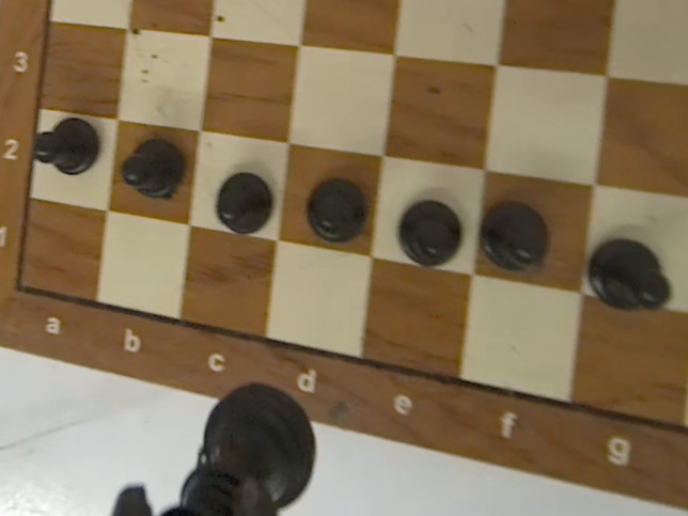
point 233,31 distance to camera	19.5 centimeters
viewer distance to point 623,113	19.3 centimeters
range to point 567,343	20.2 centimeters
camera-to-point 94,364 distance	21.1 centimeters
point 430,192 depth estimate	19.8 centimeters
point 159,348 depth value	20.9 centimeters
